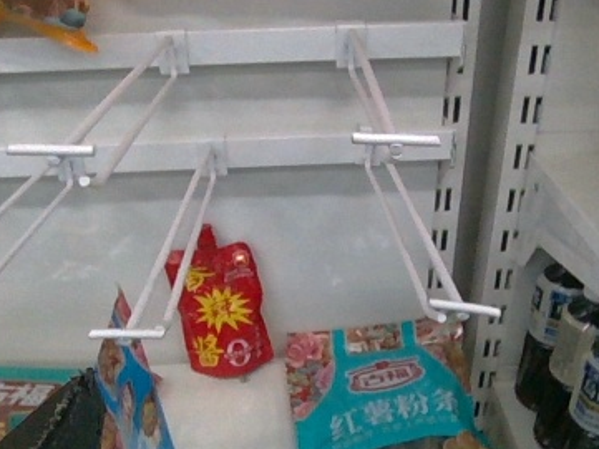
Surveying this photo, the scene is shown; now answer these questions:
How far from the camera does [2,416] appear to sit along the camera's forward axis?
0.572 metres

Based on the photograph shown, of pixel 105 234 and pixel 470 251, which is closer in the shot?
pixel 105 234

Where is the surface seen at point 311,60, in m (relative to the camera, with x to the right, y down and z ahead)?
(0.010, -0.141, 0.578)

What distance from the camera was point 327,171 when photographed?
0.657m

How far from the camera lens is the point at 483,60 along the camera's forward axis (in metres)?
0.638

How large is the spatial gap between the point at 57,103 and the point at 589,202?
47.0 cm

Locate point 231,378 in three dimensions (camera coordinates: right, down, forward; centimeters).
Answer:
(-7.5, 17.0, 72.5)

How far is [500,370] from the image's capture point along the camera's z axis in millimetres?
793

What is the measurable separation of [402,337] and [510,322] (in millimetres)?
132

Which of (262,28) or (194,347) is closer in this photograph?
(262,28)

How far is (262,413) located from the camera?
0.675 m

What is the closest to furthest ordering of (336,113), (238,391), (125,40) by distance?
(125,40) → (336,113) → (238,391)

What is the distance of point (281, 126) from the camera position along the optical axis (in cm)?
62.4

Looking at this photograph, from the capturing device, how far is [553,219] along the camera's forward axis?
1.978 ft

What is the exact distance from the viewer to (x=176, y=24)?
0.574 m

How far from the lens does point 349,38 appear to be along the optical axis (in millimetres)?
570

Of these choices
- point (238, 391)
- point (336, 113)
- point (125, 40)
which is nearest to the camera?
point (125, 40)

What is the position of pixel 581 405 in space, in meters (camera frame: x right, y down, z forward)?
(0.251, 0.162, 0.580)

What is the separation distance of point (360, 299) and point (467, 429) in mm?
200

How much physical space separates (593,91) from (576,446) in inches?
13.24

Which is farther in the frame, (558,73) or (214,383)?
(214,383)

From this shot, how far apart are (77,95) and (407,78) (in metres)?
0.297

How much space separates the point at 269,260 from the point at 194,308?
0.308ft
